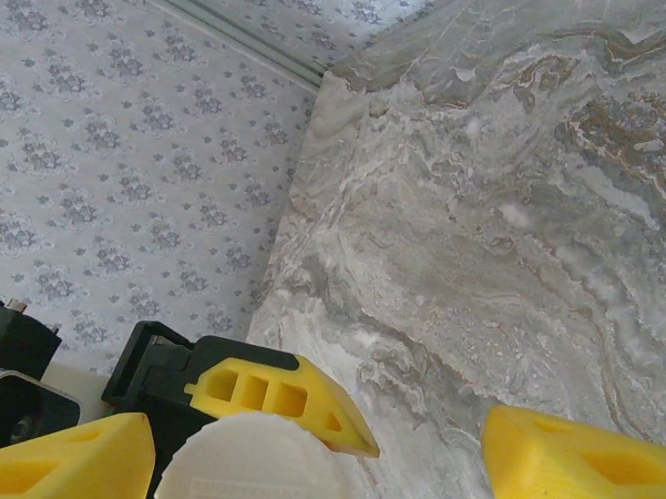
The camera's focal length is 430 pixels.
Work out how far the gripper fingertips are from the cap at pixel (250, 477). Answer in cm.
1.8 centimetres.
